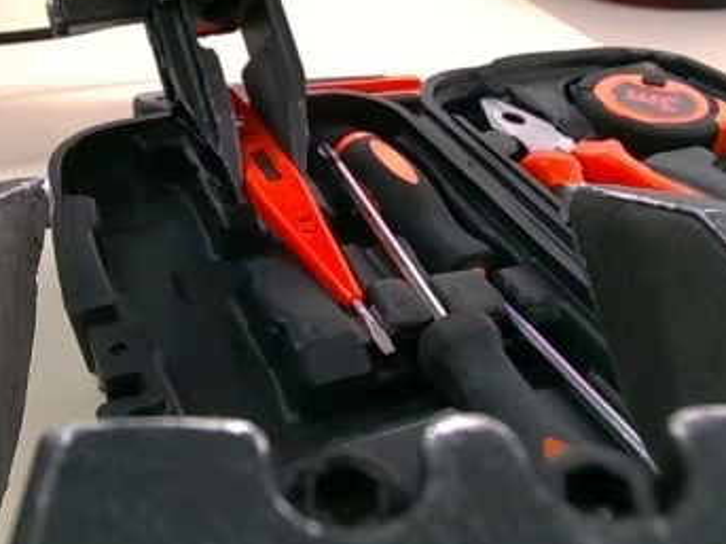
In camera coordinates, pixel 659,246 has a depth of 8.8 centimeters.
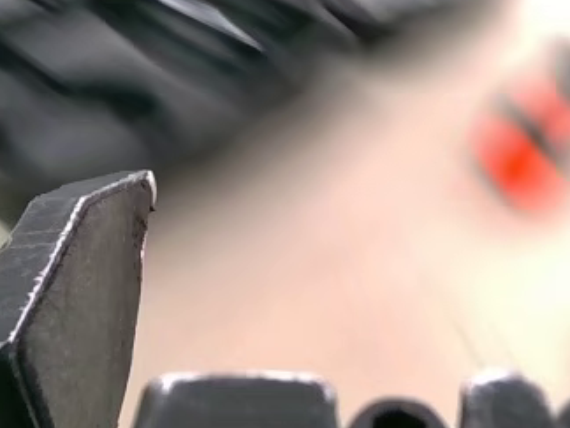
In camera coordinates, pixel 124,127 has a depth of 20.9 centimeters.
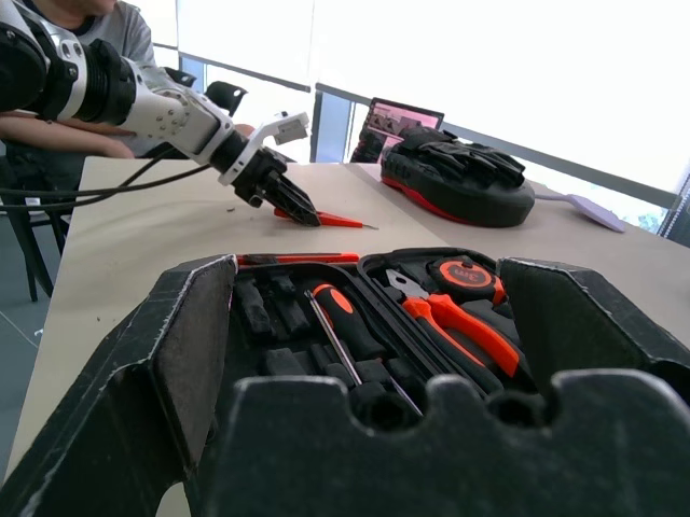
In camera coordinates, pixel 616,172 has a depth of 84.6 centimeters.
